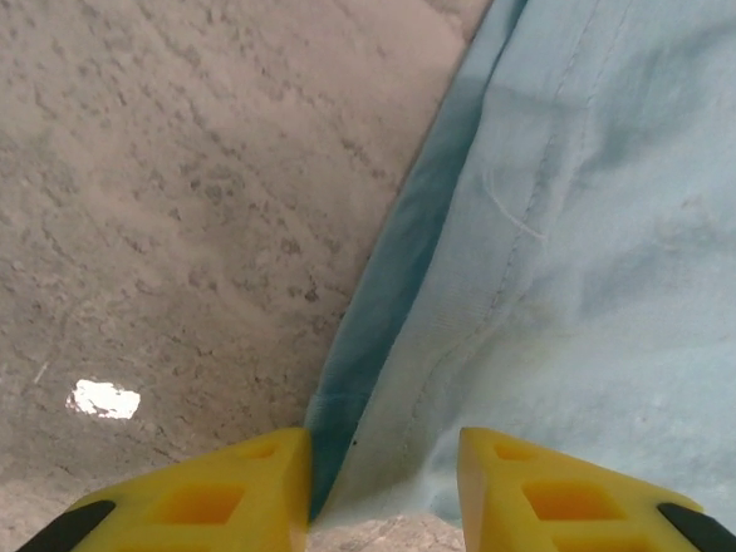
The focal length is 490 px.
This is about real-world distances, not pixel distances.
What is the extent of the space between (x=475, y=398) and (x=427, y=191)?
0.149 feet

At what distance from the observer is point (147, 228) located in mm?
87

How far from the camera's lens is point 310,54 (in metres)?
0.087

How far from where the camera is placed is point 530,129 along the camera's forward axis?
97 mm

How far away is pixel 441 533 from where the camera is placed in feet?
0.366

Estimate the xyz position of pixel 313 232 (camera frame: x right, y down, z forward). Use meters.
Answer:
(-0.010, -0.008, 0.093)

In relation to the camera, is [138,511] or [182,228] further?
[182,228]

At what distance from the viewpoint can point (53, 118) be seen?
81 millimetres

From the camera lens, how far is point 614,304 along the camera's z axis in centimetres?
10.8

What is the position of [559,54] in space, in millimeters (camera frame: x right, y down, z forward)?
(37, -43, 94)

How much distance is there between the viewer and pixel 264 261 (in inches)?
3.64

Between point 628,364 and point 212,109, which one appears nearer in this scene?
point 212,109

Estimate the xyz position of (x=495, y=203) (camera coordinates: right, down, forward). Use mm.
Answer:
(26, -15, 98)

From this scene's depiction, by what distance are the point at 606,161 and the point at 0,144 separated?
4.39 inches

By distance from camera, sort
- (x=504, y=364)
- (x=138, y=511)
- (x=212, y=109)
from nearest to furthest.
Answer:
(x=138, y=511) → (x=212, y=109) → (x=504, y=364)

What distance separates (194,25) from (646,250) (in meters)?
0.101

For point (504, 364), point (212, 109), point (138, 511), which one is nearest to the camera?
point (138, 511)

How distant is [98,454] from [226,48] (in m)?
0.078

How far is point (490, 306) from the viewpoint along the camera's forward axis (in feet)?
0.337

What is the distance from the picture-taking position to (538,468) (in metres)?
0.073

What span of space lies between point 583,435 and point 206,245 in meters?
0.093

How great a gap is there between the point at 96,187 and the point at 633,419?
0.124m
